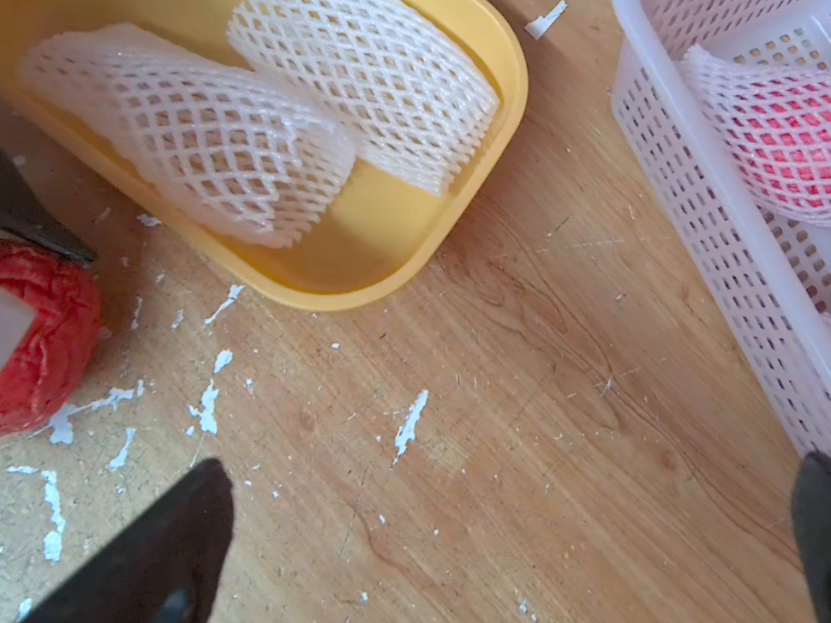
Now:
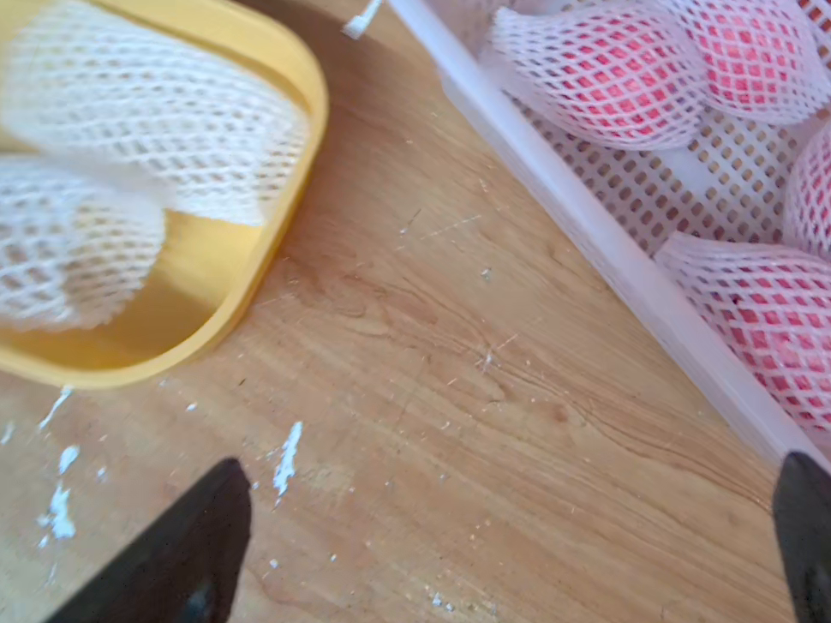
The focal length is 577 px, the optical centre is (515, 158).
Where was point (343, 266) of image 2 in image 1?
[490, 252]
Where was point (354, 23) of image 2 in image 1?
[537, 24]
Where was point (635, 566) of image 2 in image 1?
out of view
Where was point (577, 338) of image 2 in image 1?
[696, 389]
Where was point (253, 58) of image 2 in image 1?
[462, 35]
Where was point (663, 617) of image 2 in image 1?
out of view
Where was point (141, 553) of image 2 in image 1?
on the gripper
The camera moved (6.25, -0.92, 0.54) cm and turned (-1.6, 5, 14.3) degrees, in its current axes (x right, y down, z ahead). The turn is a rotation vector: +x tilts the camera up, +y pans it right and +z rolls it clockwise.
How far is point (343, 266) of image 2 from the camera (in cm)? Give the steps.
Same point in image 1: (490, 252)
Lens distortion: small
Corrected for the turn = (490, 252) rotated by (1.6, -5, -14.3) degrees = (462, 246)
Parallax in x = 462 − 343 = 119 px
Pixels from centre = 462 − 515 = -53 px
Depth = (focal length × move right − pixels from centre × move ahead) / parallax = (577 × 6.25 − (-53) × 0.54) / 119 = (3606.25 − (-28.62)) / 119 = 3634.87 / 119 = 30.5 cm
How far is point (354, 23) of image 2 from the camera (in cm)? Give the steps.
Same point in image 1: (537, 24)
Lens distortion: small, but non-square pixels can throw off triangulation
Depth ≈ 36.7 cm
